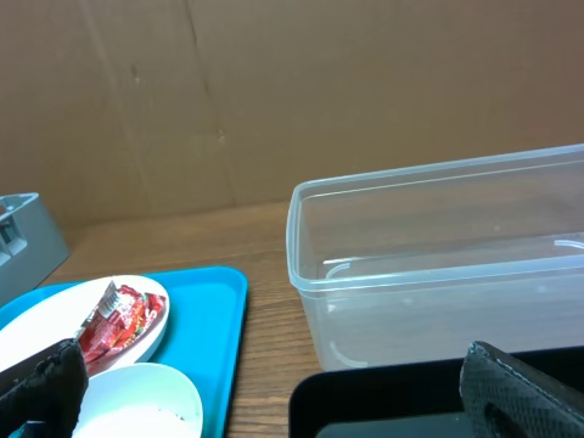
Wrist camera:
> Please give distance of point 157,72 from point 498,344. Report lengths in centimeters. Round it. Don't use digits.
Fifty-two centimetres.
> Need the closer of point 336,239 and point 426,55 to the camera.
Point 336,239.
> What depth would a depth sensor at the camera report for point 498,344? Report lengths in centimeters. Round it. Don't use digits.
Twenty-nine centimetres.
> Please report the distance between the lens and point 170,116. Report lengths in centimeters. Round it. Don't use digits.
Fifty-eight centimetres.
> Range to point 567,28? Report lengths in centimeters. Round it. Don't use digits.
Fifty-one centimetres.
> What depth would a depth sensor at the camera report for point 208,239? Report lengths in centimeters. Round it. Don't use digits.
Fifty-six centimetres.
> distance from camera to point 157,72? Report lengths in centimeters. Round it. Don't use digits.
Fifty-five centimetres.
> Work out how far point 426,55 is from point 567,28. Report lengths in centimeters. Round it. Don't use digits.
Seventeen centimetres.
